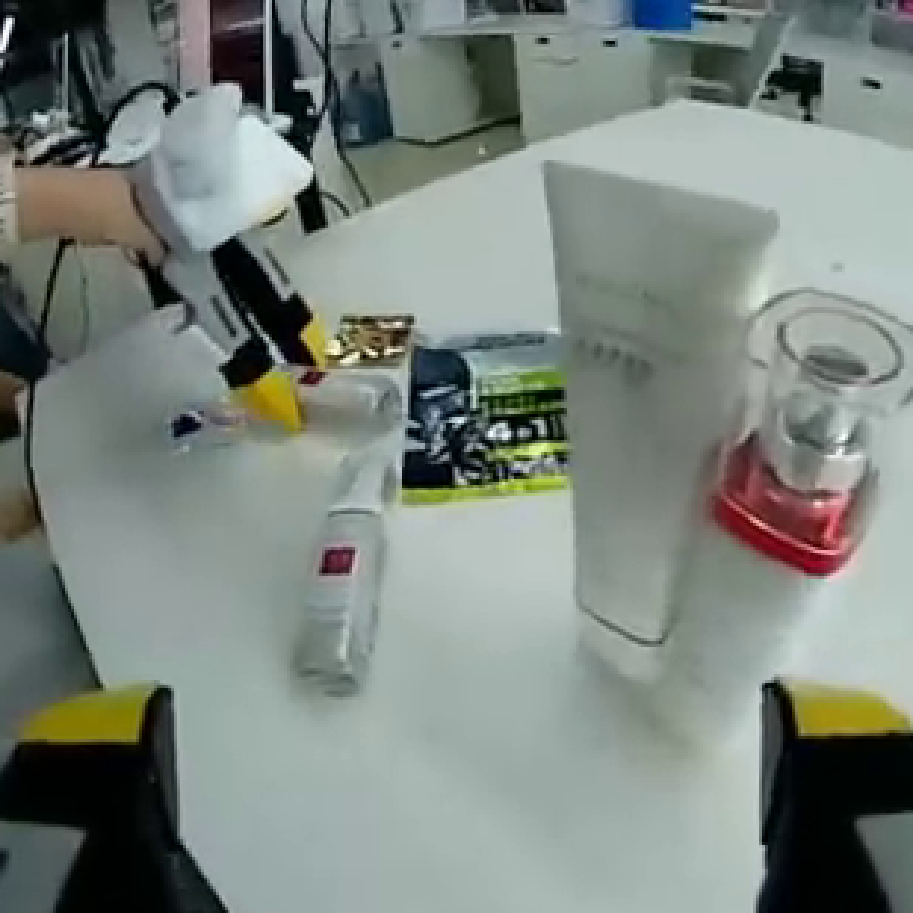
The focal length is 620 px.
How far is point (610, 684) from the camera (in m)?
0.23
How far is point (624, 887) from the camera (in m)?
0.16
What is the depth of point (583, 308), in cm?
15.1
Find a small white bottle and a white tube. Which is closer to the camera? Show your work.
Small white bottle: pixel (350, 554), depth ≈ 25.9 cm
White tube: pixel (660, 264), depth ≈ 12.9 cm
Compare the depths: 12.9 < 25.9
Closer to the camera: white tube
